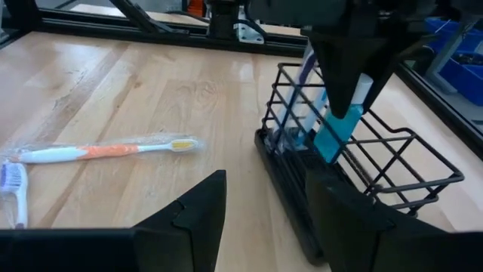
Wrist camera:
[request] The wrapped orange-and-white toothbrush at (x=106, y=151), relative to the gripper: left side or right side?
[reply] Left.
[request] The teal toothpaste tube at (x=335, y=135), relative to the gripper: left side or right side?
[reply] Right.
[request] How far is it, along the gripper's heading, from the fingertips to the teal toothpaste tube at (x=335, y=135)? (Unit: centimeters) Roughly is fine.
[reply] 10 centimeters.
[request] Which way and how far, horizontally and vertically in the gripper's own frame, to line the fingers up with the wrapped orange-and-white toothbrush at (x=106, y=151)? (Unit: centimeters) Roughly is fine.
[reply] Left 16 centimeters / down 5 centimeters.
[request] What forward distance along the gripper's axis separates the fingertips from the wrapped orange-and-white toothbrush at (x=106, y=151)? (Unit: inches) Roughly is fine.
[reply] 5 inches.
